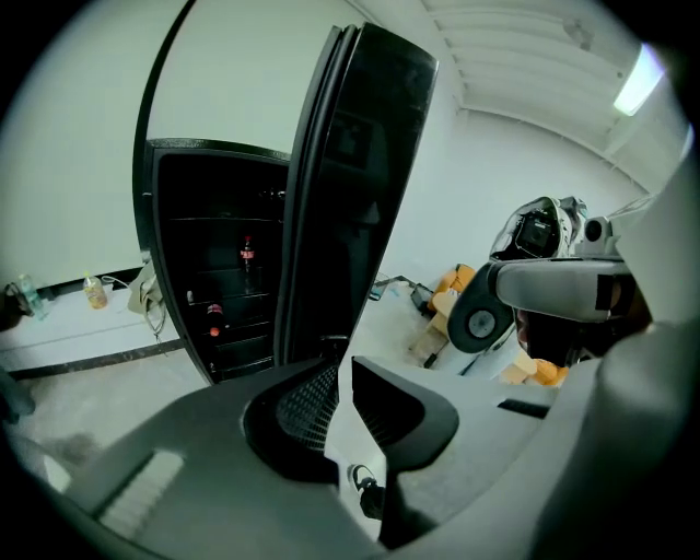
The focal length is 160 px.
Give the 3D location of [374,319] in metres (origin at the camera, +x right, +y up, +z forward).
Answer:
(0.271, -0.418, 1.539)

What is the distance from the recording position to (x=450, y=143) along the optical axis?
1533mm

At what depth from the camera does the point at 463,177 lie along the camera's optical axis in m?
1.609

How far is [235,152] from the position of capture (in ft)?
0.757

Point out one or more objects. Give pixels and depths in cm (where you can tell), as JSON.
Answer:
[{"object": "door", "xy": [350, 186]}, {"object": "red-capped bottle", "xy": [246, 260], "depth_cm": 61.2}, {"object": "dark fridge", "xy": [219, 272], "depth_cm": 59.2}]

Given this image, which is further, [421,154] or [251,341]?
[421,154]

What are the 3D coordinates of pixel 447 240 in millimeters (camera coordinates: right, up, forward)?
(1311, 468, 1917)

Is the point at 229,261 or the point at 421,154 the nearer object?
the point at 229,261

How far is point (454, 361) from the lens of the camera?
0.887 m

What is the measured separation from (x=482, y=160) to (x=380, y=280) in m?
1.963

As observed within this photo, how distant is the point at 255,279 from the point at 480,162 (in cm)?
255.9

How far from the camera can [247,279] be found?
2.220ft

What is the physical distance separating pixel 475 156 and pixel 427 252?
1.388 m

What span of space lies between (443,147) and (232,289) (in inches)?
95.27

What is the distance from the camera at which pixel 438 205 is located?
74.36 inches

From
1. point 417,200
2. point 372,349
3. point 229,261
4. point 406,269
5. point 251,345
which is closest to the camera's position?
point 229,261

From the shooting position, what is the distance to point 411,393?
60 mm

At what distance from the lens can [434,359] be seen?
1066 mm
